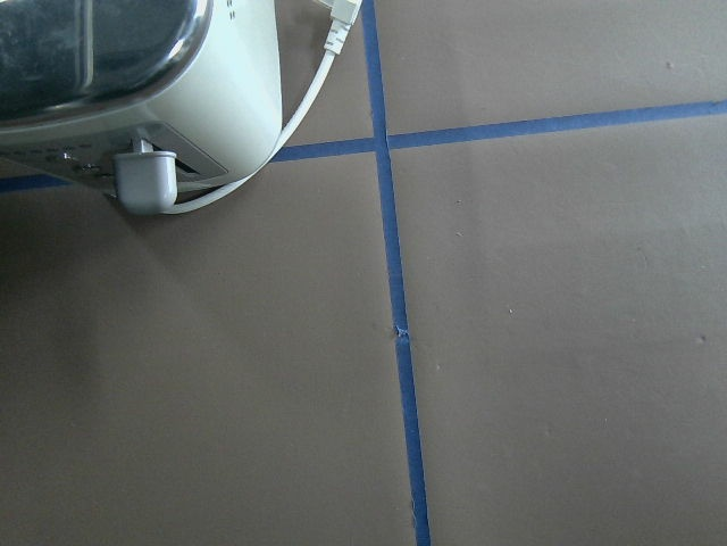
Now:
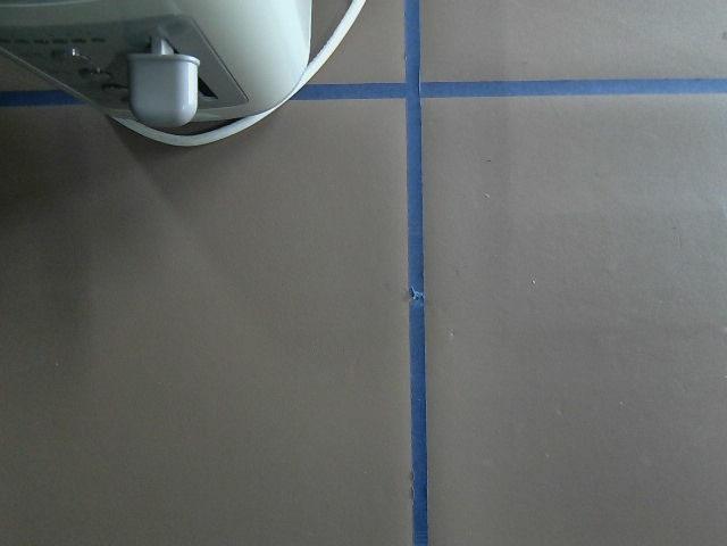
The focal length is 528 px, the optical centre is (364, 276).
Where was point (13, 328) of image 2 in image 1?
[30, 394]
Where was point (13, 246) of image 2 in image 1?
[25, 318]
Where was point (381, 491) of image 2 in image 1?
[384, 522]
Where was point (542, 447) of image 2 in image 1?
[534, 468]
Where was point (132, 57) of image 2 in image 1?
[116, 157]
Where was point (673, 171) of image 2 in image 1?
[632, 195]
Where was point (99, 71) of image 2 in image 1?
[90, 166]
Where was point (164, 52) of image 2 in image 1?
[143, 150]
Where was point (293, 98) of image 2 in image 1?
[272, 161]
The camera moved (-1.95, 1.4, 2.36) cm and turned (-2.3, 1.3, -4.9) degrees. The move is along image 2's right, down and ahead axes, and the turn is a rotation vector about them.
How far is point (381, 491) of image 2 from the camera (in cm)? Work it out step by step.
Match in image 1: (384, 522)
Lens distortion: small
With the camera's turn undone = (384, 522) rotated by (2.3, -1.3, 4.9) degrees = (352, 497)
Disparity in x = 352 - 381 = -29 px
Pixels from centre = 352 - 364 = -12 px
Depth = (focal length · move right - pixels from centre · move ahead) / disparity = (528 · (-1.95) - (-12) · 2.36) / (-29) = (-1029.6 - (-28.32)) / (-29) = -1001.28 / (-29) = 34.5 cm
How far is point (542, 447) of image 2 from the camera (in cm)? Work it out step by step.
Match in image 1: (534, 468)
Lens distortion: small
With the camera's turn undone = (534, 468) rotated by (2.3, -1.3, 4.9) degrees = (503, 456)
Disparity in x = 503 - 542 = -39 px
Pixels from centre = 503 - 364 = 139 px
Depth = (focal length · move right - pixels from centre · move ahead) / disparity = (528 · (-1.95) - 139 · 2.36) / (-39) = (-1029.6 - 328.04) / (-39) = -1357.64 / (-39) = 34.8 cm
